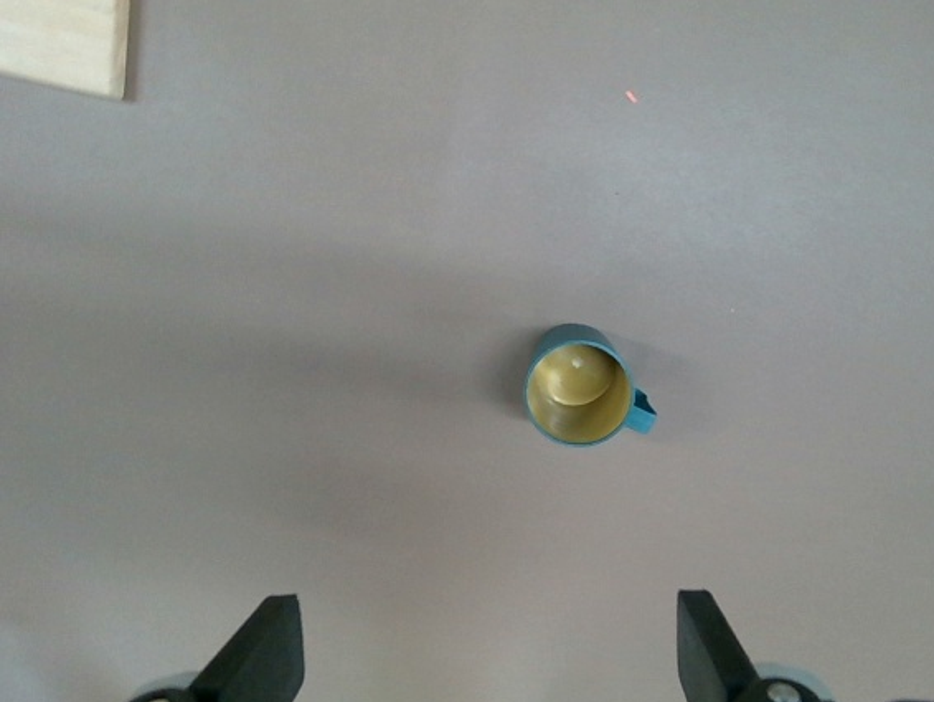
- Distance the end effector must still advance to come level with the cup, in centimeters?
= 39.1
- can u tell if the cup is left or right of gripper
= right
